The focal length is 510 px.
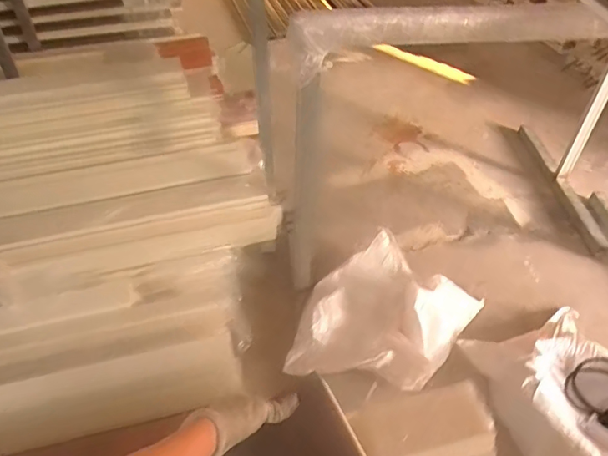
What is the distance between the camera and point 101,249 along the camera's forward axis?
139.7cm

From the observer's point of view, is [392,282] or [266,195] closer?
[266,195]

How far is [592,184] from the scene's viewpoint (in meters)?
1.99

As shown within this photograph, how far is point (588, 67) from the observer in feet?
8.07

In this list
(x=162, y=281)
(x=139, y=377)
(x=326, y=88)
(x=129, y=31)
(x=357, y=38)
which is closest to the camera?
(x=357, y=38)

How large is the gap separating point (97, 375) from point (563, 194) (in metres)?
1.71

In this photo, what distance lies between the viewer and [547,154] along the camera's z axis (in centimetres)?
209.2

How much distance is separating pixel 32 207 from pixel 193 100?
0.64 meters

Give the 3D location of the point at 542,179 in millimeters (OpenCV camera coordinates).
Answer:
(942, -190, 2003)

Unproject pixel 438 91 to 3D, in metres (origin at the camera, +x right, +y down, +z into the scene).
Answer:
(0.648, -0.660, 2.451)

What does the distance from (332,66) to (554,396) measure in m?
1.76

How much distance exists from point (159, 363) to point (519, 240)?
1297mm

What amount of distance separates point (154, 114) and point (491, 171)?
4.448ft

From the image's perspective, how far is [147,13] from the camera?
188.5 cm

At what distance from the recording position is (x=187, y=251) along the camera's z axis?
139.9 centimetres

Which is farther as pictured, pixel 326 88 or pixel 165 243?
pixel 326 88

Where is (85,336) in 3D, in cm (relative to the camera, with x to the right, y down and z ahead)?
(-57.3, 28.4, 133.2)

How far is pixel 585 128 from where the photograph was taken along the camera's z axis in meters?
1.80

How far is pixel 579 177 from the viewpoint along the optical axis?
2.01m

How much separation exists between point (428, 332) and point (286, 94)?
0.84 meters

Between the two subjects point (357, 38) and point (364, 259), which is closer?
point (357, 38)

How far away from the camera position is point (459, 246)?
181.3 centimetres

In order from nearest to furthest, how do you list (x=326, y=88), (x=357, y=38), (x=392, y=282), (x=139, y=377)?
(x=357, y=38)
(x=139, y=377)
(x=392, y=282)
(x=326, y=88)
